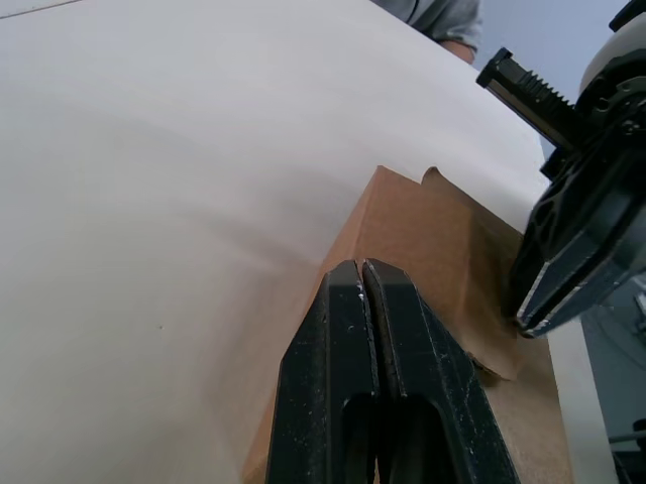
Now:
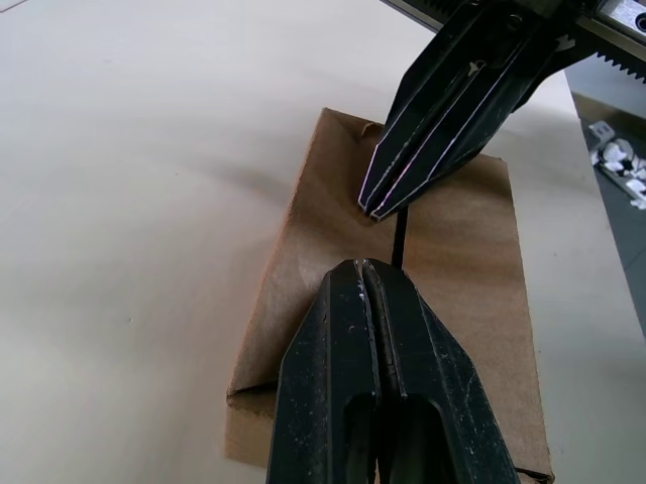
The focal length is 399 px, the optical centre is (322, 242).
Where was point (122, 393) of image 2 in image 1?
[151, 396]
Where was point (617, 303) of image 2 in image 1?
[585, 388]
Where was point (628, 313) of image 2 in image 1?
[593, 399]
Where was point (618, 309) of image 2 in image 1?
[585, 393]
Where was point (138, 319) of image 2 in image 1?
[172, 324]
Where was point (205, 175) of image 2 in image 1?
[244, 198]
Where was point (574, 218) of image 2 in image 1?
hidden
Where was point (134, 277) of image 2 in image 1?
[172, 282]
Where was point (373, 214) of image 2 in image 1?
moved
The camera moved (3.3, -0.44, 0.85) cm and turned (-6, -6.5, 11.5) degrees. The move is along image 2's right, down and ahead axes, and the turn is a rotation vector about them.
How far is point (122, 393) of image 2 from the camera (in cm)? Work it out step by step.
Match in image 1: (151, 396)
Lens distortion: small
Corrected for the turn = (151, 396) rotated by (6, 6.5, -11.5) degrees = (234, 369)
Parallax in x = 234 - 122 = 112 px
Pixels from centre = 234 - 322 = -88 px
Depth = (focal length * move right - pixels from centre * move ahead) / parallax = (399 * 3.3 - (-88) * 0.85) / 112 = (1316.7 - (-74.8)) / 112 = 1391.5 / 112 = 12.4 cm
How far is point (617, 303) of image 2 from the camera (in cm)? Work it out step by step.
Match in image 1: (585, 388)
Lens distortion: small
Corrected for the turn = (585, 388) rotated by (6, 6.5, -11.5) degrees = (669, 291)
Parallax in x = 669 - 617 = 52 px
Pixels from centre = 669 - 322 = 347 px
Depth = (focal length * move right - pixels from centre * move ahead) / parallax = (399 * 3.3 - 347 * 0.85) / 52 = (1316.7 - 294.95) / 52 = 1021.75 / 52 = 19.6 cm
